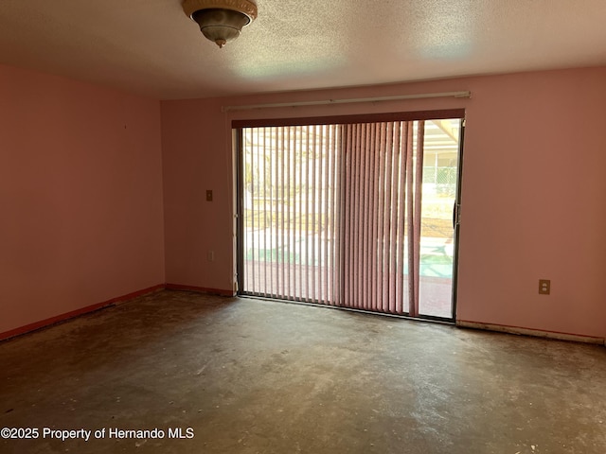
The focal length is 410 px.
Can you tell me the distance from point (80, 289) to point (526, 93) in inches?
166

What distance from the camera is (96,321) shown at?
3650 mm

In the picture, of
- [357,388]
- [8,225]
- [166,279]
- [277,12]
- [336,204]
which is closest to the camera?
[277,12]

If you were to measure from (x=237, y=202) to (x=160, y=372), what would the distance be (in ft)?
6.88

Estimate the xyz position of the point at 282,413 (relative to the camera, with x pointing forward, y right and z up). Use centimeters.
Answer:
(223, -11, -103)

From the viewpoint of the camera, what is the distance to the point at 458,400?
237 centimetres

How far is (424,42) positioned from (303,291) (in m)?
2.58

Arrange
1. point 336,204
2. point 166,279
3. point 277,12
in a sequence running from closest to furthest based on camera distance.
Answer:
point 277,12, point 336,204, point 166,279

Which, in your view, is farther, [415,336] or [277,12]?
[415,336]

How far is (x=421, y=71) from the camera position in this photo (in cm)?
319

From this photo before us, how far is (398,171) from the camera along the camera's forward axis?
12.0ft

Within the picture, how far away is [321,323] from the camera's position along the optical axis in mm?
3635

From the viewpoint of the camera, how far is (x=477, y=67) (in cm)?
308

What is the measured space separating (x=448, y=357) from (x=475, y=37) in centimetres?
215

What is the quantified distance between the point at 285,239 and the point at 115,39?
2.33 meters

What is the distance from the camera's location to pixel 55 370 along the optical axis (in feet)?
8.87

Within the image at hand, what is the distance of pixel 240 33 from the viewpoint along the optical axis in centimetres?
226

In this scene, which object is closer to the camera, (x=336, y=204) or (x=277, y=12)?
(x=277, y=12)

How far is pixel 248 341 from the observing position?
10.5 ft

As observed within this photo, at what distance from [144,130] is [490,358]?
394 cm

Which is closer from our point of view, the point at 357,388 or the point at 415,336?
the point at 357,388

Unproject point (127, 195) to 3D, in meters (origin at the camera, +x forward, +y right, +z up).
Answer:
(4.25, -1.84, 0.33)

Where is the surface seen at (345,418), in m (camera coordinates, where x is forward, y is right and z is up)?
(2.18, 0.23, -1.03)
